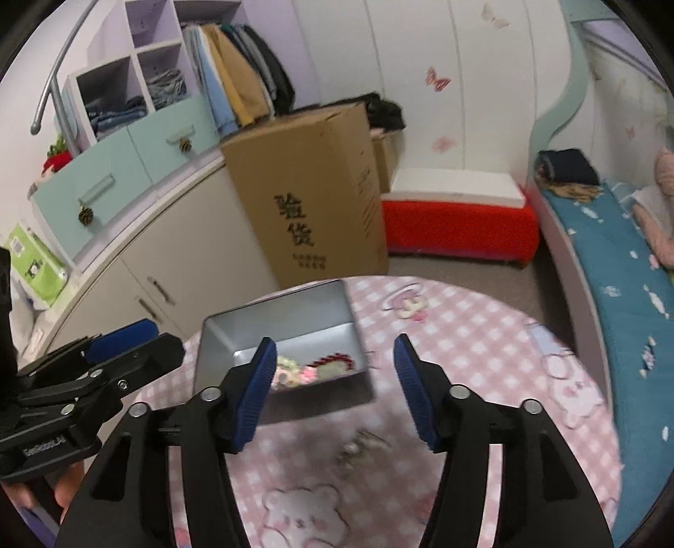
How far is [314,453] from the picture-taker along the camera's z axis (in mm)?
186

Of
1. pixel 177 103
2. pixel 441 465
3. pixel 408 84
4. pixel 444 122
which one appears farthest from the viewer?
pixel 444 122

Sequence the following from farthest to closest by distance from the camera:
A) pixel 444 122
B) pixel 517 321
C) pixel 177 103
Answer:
pixel 444 122, pixel 177 103, pixel 517 321

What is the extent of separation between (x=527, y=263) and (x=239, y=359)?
1.36 m

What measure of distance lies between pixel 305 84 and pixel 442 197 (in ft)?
2.97

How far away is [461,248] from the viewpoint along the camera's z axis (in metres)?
1.15

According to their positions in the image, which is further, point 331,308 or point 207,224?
point 207,224

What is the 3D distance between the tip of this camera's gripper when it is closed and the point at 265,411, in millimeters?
104

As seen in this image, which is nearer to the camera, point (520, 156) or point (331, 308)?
point (331, 308)

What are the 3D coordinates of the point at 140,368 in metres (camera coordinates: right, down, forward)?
(-0.085, 0.039, 0.088)

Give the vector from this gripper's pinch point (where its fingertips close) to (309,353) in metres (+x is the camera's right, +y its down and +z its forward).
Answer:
(-0.024, 0.039, 0.133)

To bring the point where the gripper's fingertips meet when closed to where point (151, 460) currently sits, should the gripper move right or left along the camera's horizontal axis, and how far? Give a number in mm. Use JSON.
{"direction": "left", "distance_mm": 52}

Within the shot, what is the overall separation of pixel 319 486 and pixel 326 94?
151.1cm

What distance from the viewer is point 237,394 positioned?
78mm

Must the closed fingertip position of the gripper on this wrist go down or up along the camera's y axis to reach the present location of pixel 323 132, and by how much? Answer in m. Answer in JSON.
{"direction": "up", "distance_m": 0.436}

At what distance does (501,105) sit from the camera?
85.4 cm

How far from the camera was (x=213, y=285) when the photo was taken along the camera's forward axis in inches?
34.38

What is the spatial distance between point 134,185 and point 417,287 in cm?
84.9

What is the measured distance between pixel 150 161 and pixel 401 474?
0.98 metres

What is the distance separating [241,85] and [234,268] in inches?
29.93

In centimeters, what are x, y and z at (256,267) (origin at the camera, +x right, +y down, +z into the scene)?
(-32.5, -6.0, 109.2)

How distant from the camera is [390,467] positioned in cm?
16.4

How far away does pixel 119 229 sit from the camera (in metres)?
0.60

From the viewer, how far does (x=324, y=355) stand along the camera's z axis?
25.7cm

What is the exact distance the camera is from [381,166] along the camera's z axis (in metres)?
1.05

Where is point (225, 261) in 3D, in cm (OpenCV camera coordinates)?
(-39.9, -7.2, 91.6)
